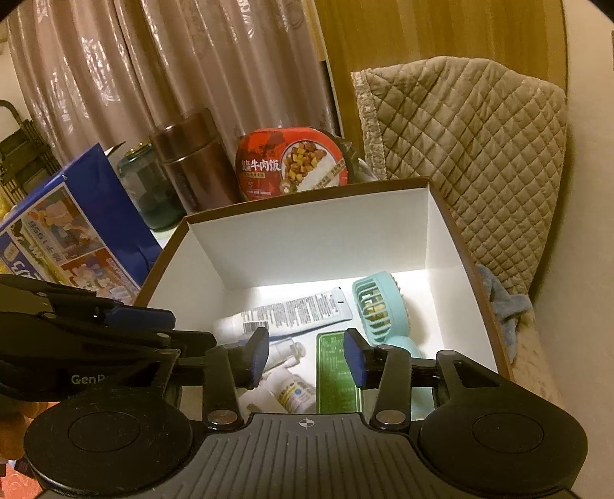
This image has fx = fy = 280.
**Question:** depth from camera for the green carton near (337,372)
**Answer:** 18.9 cm

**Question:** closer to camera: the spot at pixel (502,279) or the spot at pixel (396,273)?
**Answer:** The spot at pixel (396,273)

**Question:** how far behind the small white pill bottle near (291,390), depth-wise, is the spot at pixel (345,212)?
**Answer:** 4.2 cm

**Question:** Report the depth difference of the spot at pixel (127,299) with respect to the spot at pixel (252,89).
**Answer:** -74.5 cm

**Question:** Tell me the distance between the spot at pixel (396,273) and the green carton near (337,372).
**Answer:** 15.6 cm

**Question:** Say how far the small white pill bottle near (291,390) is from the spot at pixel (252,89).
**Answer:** 128.0 cm

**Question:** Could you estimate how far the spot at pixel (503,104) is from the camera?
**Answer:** 33.5 cm

